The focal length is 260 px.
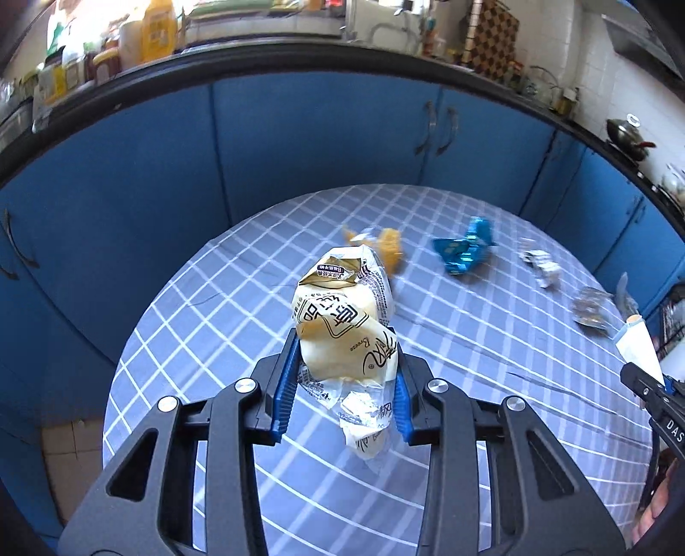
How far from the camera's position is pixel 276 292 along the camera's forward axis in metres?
0.201

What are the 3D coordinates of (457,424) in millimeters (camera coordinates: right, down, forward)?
(32, 41, 59)

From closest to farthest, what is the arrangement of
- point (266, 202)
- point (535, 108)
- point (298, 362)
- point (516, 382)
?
point (298, 362) → point (516, 382) → point (266, 202) → point (535, 108)

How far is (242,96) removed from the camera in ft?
0.797

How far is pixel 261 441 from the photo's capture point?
6.4cm

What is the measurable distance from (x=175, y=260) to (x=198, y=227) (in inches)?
2.66

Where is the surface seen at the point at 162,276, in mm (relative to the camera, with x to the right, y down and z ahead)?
(-281, 1, 346)

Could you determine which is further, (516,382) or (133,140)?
(133,140)

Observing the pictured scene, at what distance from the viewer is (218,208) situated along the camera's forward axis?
332 millimetres

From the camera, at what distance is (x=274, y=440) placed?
0.064 meters

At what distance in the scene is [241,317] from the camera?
0.598ft

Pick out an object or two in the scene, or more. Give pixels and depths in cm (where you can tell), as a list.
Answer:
- blue wrapper (465, 250): 22.3 cm
- orange wrapper (390, 248): 22.3 cm
- checked tablecloth (206, 325): 17.4 cm
- white carton (638, 347)

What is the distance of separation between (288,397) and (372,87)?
0.392 metres

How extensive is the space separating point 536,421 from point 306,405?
0.419 feet

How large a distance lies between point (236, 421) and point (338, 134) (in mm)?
376

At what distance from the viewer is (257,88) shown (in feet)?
0.803

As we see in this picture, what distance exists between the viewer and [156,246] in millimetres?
311

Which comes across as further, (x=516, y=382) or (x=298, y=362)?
(x=516, y=382)
